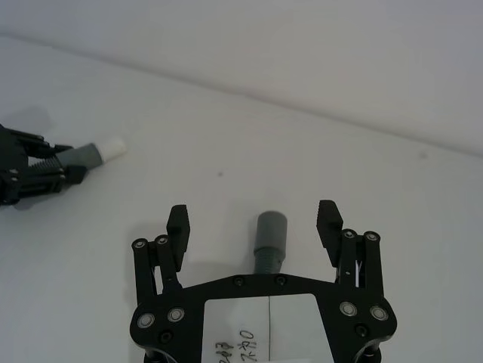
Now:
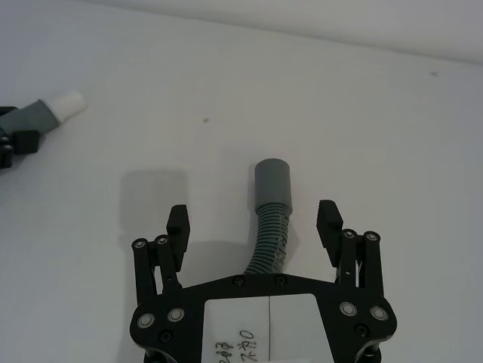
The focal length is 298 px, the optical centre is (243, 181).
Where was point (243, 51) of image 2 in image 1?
[260, 121]
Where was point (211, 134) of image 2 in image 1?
[224, 186]
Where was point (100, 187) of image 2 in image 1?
[126, 218]
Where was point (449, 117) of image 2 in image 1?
[435, 195]
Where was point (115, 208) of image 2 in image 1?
[136, 237]
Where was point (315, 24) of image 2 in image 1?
[323, 106]
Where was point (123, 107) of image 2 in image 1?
[155, 155]
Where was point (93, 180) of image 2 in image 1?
[121, 212]
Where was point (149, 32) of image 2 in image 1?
[185, 99]
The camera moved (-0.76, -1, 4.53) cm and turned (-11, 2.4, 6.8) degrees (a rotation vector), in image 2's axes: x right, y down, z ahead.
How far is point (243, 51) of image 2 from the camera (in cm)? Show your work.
Match in image 1: (260, 121)
Lens distortion: small
Corrected for the turn = (260, 121) rotated by (11, -2.4, -6.8) degrees = (237, 58)
Disparity in y = 58 - 51 = 7 px, too small to triangulate
Depth by eye ~ 35.4 cm
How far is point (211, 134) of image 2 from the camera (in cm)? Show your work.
Match in image 1: (224, 186)
Lens distortion: small
Corrected for the turn = (224, 186) rotated by (11, -2.4, -6.8) degrees = (208, 131)
Disparity in x = 208 - 211 = -3 px, too small to triangulate
Depth by eye ~ 28.9 cm
